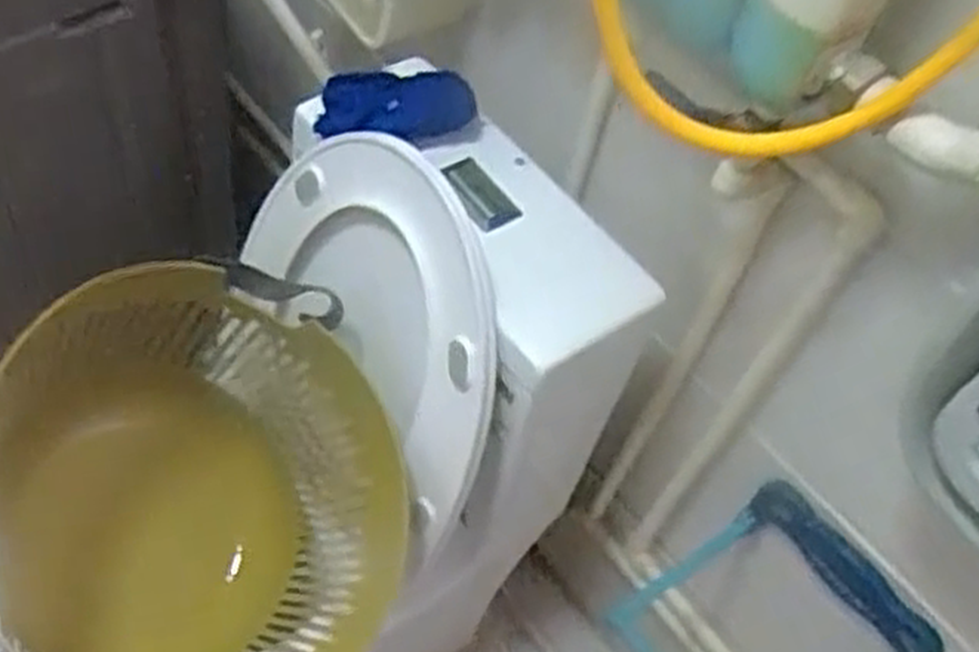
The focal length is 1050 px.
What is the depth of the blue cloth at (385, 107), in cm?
96.1
